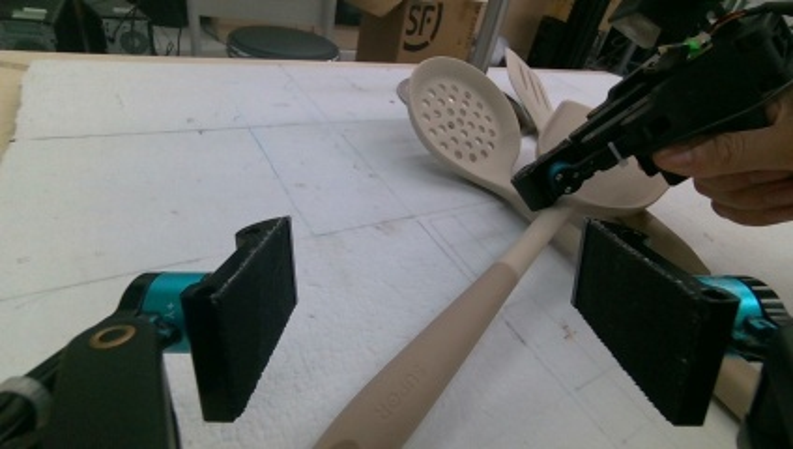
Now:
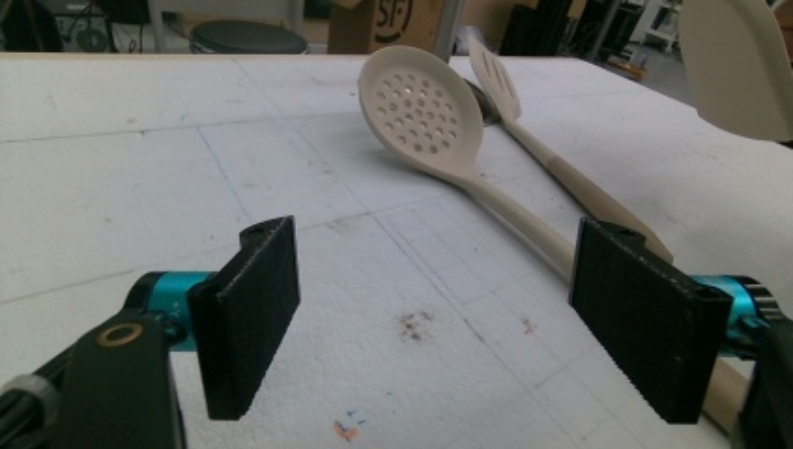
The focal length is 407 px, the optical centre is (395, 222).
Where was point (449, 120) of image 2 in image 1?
[488, 130]
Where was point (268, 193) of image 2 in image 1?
[318, 193]
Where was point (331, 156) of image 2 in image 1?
[375, 160]
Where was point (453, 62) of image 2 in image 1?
[490, 73]
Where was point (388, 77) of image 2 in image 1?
[432, 86]
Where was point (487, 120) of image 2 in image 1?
[523, 131]
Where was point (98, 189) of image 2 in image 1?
[164, 183]
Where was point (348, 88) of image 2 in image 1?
[388, 96]
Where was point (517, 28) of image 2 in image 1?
[544, 40]
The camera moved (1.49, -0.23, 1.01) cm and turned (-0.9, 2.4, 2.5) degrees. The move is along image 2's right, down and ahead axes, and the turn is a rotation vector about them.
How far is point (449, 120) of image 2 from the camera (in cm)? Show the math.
Match in image 1: (488, 130)
Lens distortion: small
Without the rotation = (488, 130) rotated by (0.9, -2.4, -2.5) degrees = (466, 120)
Shift in x = 466 - 449 = 17 px
Pixels from centre = 466 - 395 = 71 px
Depth = (focal length × move right - pixels from centre × move ahead) / shift = (407 × 1.49 - 71 × 1.01) / 17 = (606.43 - 71.71) / 17 = 534.72 / 17 = 31.5 cm
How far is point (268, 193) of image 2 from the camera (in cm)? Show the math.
Match in image 1: (318, 193)
Lens distortion: small
Without the rotation = (318, 193) rotated by (0.9, -2.4, -2.5) degrees = (299, 190)
Shift in x = 299 - 268 = 31 px
Pixels from centre = 299 - 395 = -96 px
Depth = (focal length × move right - pixels from centre × move ahead) / shift = (407 × 1.49 - (-96) × 1.01) / 31 = (606.43 - (-96.96)) / 31 = 703.39 / 31 = 22.7 cm
